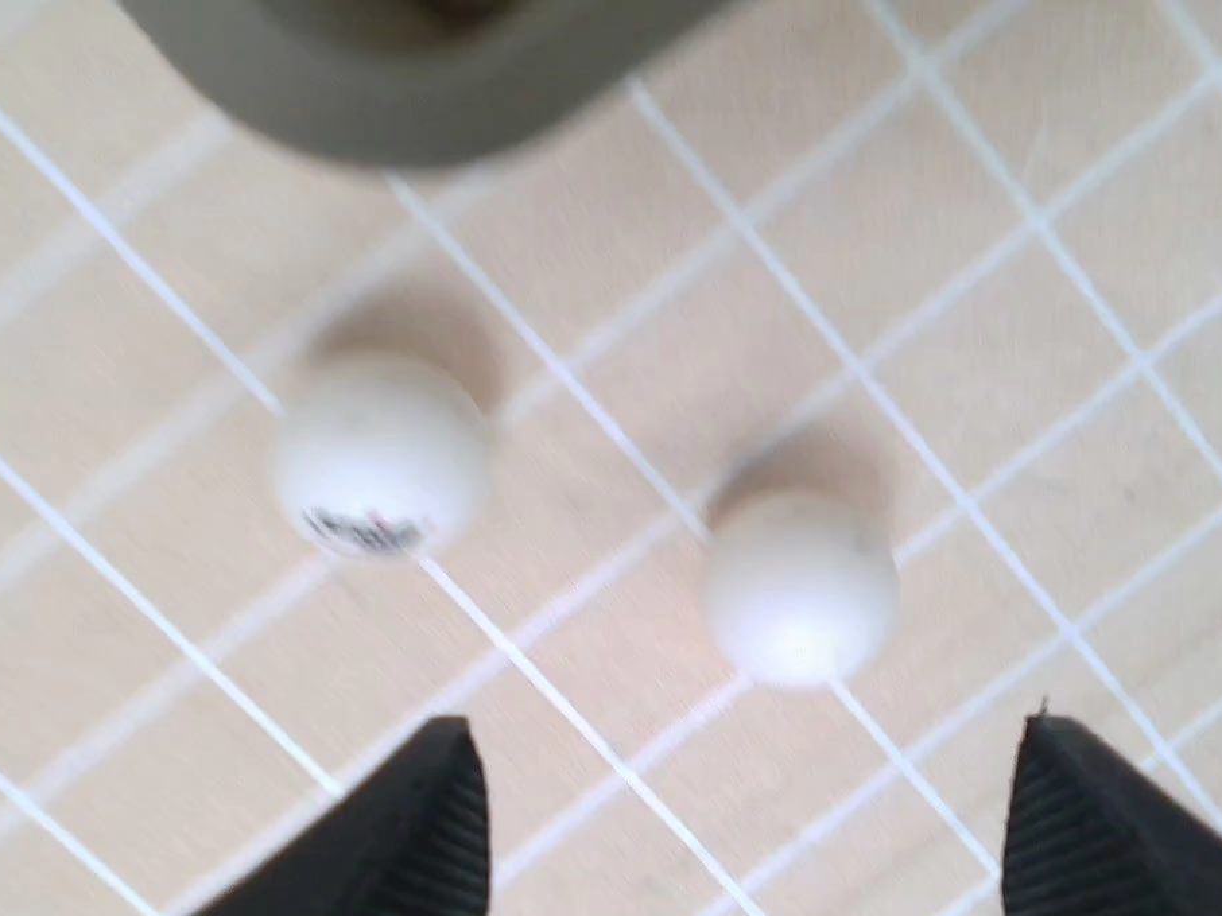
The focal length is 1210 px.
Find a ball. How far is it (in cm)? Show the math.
Pixel: (800, 583)
Edge pixels: (800, 492), (800, 689)
Apparent size = 689 - 492 = 197 px
Actual size ≈ 3.8 cm
Depth = focal length · actual size / apparent size = 1210 · 3.8 / 197 = 23.3 cm
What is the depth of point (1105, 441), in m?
0.266
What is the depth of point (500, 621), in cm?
25.9
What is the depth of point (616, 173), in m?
0.244
